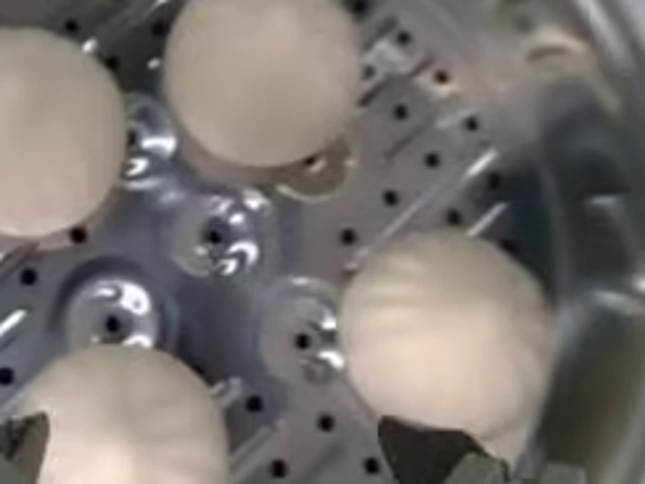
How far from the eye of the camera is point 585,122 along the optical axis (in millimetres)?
320

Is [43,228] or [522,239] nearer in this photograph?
[43,228]

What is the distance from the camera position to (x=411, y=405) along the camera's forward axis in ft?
1.01

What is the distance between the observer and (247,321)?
0.33 metres

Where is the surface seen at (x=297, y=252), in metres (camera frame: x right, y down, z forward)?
(-0.011, 0.004, 0.340)

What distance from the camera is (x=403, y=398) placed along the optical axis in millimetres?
309

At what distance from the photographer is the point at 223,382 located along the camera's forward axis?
322 millimetres

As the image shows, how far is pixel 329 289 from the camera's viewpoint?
1.115ft

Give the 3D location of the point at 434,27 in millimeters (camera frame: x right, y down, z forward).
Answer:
(45, -89, 370)

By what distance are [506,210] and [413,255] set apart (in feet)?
0.20

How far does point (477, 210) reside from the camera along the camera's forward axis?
358 mm

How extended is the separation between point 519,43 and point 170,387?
182mm

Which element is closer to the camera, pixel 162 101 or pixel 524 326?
pixel 524 326

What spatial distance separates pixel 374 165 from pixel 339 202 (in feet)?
0.07

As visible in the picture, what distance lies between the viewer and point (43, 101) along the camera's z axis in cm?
28.6

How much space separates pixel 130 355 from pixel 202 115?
0.306ft

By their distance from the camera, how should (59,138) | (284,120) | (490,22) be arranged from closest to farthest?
(59,138) → (284,120) → (490,22)

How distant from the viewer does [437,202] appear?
0.36m

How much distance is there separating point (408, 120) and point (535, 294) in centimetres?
9.1

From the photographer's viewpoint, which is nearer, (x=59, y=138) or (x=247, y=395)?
(x=59, y=138)

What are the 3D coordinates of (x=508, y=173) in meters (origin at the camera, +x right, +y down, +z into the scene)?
(0.072, -0.028, 0.362)

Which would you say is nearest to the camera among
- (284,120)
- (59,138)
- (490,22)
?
(59,138)

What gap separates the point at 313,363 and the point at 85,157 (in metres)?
0.12
